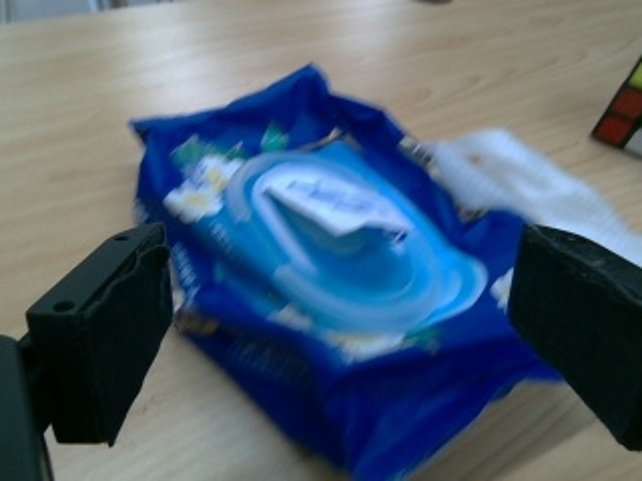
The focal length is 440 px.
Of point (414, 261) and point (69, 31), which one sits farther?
point (69, 31)

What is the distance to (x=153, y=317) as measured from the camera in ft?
0.28

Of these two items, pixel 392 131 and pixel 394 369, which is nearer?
pixel 394 369

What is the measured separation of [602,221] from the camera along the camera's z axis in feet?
0.69

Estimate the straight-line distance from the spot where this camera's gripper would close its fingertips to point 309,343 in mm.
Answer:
41

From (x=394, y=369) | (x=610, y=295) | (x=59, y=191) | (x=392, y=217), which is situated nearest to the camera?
(x=610, y=295)

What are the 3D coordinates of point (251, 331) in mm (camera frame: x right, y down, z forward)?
(-24, 31, 147)

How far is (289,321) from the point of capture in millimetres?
149

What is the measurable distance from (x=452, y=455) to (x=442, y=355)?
41mm

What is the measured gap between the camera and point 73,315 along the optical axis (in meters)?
0.06

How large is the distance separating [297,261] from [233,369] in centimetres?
4.6

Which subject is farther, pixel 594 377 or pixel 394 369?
pixel 394 369

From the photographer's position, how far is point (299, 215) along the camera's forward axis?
0.568 ft

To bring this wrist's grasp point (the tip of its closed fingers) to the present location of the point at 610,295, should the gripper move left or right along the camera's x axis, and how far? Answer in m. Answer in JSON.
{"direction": "right", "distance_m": 0.044}

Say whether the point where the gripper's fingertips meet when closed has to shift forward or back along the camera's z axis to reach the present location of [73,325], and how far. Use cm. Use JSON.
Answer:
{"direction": "back", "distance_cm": 5.0}

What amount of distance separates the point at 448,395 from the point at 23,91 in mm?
328

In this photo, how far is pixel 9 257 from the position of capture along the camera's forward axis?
0.19m

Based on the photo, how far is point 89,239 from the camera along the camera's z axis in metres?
0.20

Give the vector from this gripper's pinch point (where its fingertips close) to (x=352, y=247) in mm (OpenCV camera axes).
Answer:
(8, 1, 53)

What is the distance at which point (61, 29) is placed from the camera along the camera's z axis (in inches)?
14.37

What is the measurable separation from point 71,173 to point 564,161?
28.9cm

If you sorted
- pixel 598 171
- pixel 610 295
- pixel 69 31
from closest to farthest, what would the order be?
pixel 610 295 → pixel 598 171 → pixel 69 31

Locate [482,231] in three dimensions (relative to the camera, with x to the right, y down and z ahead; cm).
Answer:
(6.8, -0.4, 18.9)

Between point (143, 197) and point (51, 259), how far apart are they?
5.5 centimetres

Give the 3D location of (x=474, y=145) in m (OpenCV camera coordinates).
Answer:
(0.074, -0.046, 0.215)

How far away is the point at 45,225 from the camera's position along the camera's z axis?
0.21 m

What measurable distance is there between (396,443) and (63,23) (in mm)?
434
